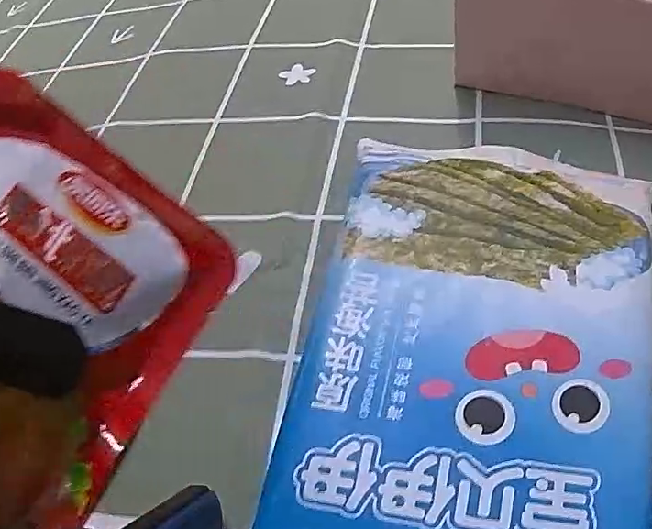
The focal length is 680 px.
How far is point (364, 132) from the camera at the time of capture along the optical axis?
0.785 ft

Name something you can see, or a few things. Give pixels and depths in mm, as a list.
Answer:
- green checked tablecloth (246,16): 307 mm
- blue seaweed snack bag (466,392): 154 mm

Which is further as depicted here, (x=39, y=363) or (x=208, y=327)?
(x=208, y=327)

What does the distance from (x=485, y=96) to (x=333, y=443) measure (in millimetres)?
150

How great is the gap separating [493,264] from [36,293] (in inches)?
4.57

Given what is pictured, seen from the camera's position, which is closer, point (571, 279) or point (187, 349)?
point (571, 279)

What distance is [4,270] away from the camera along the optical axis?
0.154 meters

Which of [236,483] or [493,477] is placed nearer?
[493,477]

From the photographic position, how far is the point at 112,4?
34.4cm

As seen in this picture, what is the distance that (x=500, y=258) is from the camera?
0.175m

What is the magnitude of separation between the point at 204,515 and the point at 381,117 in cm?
16.2

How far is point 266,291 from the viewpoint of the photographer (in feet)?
0.652

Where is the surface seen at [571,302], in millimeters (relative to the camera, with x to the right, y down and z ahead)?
(62, 9, 165)

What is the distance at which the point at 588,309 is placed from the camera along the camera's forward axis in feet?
0.534

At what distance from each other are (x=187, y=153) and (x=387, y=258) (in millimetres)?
102

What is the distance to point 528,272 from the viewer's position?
17.1 cm

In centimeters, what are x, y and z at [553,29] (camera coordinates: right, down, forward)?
(7.4, -8.1, 21.4)

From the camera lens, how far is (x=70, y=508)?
0.160 meters
